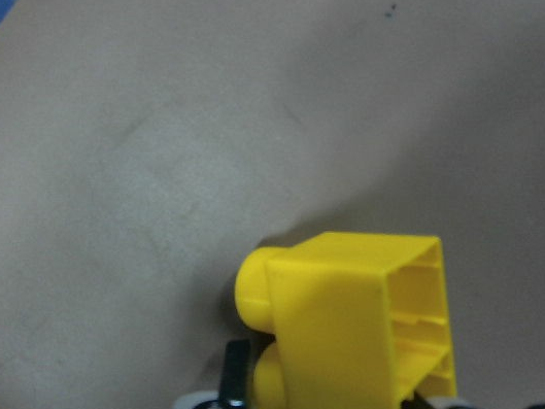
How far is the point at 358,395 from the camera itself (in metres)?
0.117

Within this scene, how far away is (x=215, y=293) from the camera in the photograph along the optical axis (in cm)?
16.5

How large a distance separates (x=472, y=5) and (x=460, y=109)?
0.032 m

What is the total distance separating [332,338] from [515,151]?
91 mm

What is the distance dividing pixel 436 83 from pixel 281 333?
0.092 metres

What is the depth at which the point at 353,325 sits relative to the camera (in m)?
0.112

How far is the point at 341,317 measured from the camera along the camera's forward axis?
113mm

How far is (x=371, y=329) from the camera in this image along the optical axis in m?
0.109

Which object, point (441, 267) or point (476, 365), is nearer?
point (441, 267)

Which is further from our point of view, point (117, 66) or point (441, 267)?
point (117, 66)

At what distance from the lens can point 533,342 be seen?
0.165 meters

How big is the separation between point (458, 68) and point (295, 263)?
85mm

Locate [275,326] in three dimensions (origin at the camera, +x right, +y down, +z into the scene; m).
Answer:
(0.001, 0.032, 0.125)

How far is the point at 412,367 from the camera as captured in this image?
0.125m

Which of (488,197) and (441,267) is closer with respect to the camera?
(441,267)

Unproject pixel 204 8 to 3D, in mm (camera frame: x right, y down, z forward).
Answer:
(-22, -62, 151)

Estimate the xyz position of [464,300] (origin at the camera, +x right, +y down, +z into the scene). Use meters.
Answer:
(0.065, 0.033, 0.164)

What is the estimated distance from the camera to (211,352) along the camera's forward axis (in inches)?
6.63

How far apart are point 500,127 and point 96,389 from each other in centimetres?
16.6

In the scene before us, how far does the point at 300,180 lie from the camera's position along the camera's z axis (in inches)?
6.25
